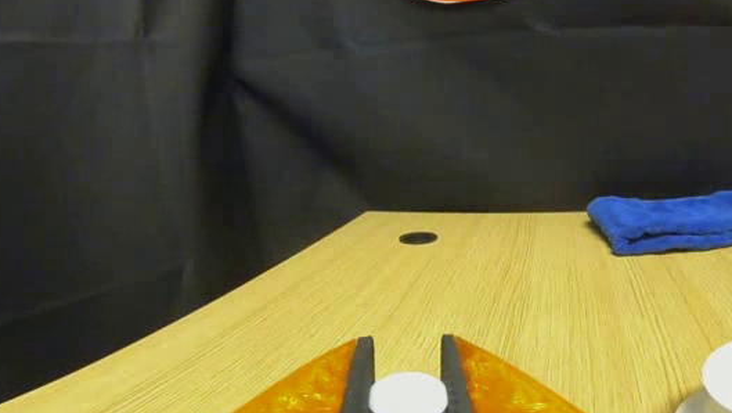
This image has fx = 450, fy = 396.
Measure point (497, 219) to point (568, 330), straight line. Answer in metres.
0.351m
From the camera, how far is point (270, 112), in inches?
32.1in
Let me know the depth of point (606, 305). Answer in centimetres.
37.7cm
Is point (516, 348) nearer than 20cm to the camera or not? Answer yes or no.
no
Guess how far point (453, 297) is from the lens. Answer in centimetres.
44.3cm
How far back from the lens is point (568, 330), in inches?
13.7in
